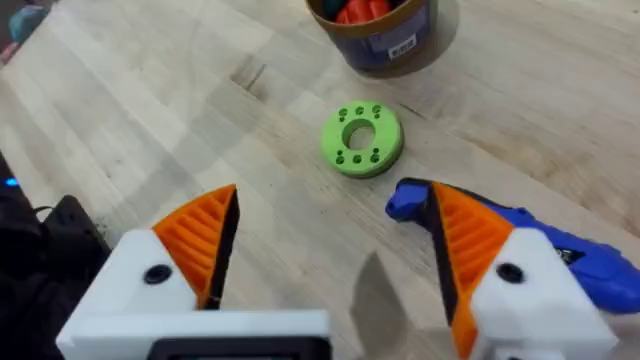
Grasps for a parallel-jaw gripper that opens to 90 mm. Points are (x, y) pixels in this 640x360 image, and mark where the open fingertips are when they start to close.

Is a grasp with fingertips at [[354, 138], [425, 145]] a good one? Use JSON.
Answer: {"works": true}

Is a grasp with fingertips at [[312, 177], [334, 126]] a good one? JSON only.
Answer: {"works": false, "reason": "finger_hits_object"}

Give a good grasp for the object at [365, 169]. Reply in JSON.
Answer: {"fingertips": [[365, 140], [404, 113]]}

